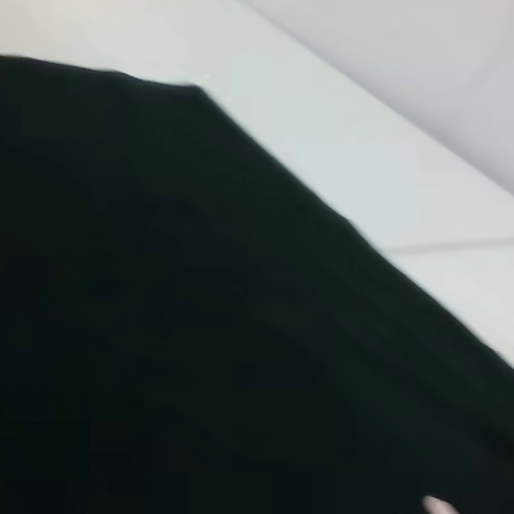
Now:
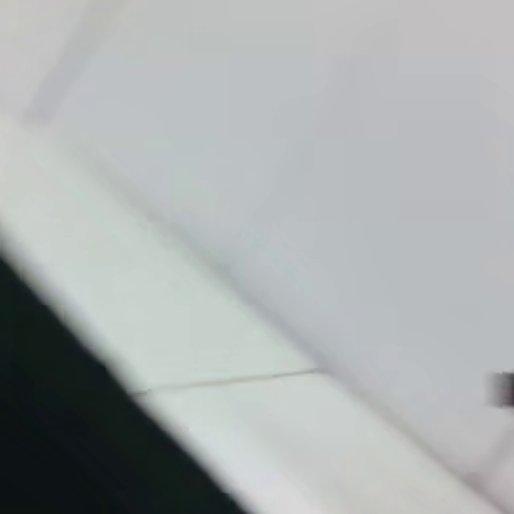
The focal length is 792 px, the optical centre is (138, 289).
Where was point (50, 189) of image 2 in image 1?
[224, 65]
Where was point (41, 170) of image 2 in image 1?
[213, 46]
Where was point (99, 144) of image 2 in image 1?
[268, 15]
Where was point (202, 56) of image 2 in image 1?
out of view
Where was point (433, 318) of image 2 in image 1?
out of view
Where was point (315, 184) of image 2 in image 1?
[508, 31]
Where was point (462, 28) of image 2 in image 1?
out of view
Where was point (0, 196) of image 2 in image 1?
[179, 75]
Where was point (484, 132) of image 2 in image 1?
out of view
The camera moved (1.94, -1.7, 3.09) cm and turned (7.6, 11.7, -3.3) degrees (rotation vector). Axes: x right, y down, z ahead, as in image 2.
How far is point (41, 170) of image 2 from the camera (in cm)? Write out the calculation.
In image 1: (213, 46)
Lens distortion: small
With the camera's turn undone = (213, 46) rotated by (-7.6, -11.7, 3.3) degrees = (61, 157)
Parallax in x = 61 − 41 = 20 px
Pixels from centre = 61 − 138 = -77 px
Depth = (focal length × move right − pixels from centre × move ahead) / parallax = (792 × 1.94 − (-77) × 3.09) / 20 = (1536.48 − (-237.93)) / 20 = 1774.41 / 20 = 88.7 cm
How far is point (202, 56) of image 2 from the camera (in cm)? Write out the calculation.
In image 1: out of view, so can't triangulate
Estimated depth ≈ 106.9 cm
